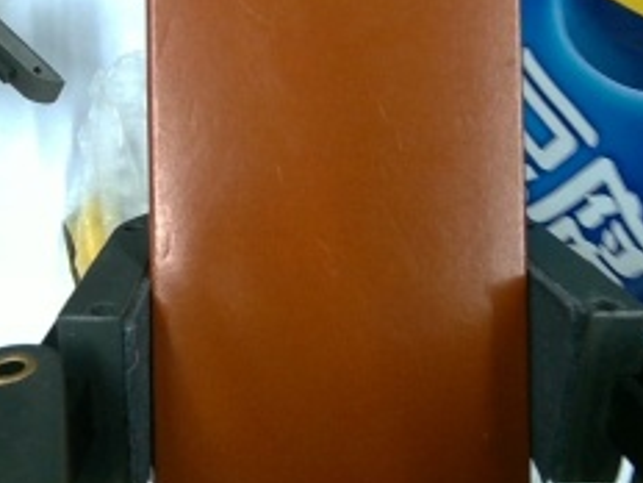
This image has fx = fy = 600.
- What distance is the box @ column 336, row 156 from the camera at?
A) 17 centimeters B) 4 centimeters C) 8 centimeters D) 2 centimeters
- C
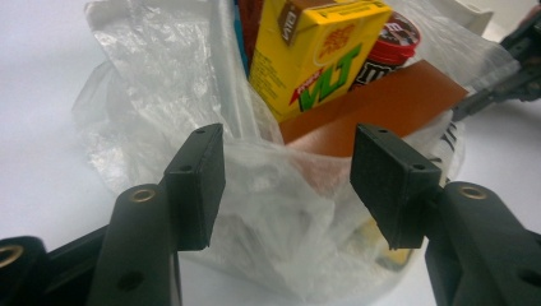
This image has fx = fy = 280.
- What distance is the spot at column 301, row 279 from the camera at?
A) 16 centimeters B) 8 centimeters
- A
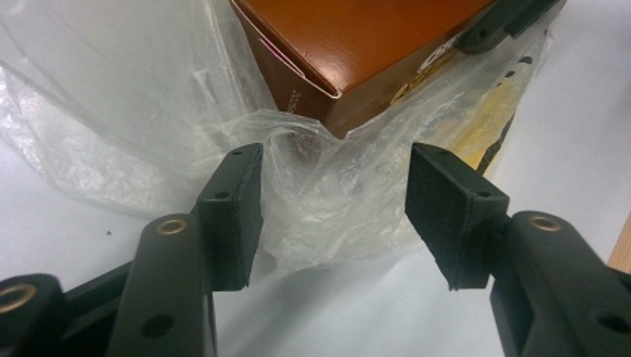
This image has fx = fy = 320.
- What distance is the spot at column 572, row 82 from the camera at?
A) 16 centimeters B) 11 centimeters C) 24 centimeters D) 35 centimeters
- C
